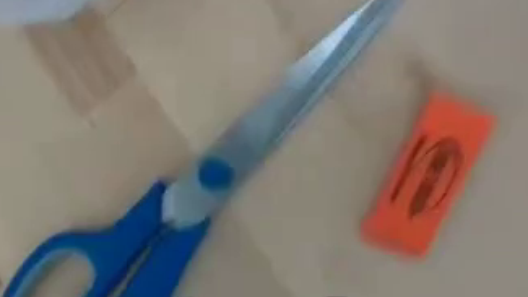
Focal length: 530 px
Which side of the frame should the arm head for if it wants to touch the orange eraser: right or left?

Right.

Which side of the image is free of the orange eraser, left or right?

Left.

